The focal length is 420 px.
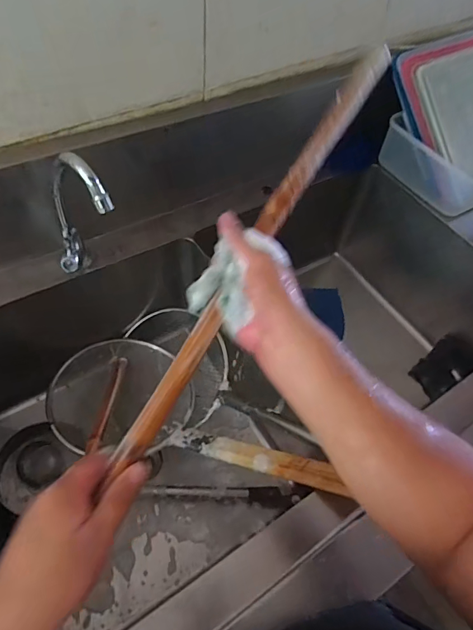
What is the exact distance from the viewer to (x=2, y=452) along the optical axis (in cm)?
74.7

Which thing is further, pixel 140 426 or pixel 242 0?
pixel 242 0

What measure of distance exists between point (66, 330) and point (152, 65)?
53.3 centimetres

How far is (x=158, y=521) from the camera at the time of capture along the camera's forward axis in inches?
29.68

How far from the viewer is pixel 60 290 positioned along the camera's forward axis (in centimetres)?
85.5

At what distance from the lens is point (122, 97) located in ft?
2.078

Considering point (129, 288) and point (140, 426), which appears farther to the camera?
point (129, 288)

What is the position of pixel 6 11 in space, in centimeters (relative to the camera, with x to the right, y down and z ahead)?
(-26.9, -35.5, 48.5)

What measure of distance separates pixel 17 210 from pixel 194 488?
55.6 centimetres

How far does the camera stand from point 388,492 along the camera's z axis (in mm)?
316

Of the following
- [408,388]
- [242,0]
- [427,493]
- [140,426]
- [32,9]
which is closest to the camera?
[427,493]

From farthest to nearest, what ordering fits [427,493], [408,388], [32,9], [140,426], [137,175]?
[408,388]
[137,175]
[32,9]
[140,426]
[427,493]

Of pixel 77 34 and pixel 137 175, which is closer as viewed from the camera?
pixel 77 34

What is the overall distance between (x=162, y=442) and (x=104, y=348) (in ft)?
0.779

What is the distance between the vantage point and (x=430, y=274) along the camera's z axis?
0.962 meters

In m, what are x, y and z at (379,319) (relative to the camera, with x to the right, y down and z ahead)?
(0.370, 0.012, 1.075)

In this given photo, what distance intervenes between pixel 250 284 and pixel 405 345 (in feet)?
2.575

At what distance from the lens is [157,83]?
64.7 centimetres

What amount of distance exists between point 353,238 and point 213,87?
541 mm

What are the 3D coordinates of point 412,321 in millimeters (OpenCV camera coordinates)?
(453, 18, 1071)

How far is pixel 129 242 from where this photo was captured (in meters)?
0.726

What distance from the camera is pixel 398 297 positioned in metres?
1.072

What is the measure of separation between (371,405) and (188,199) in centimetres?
61.3
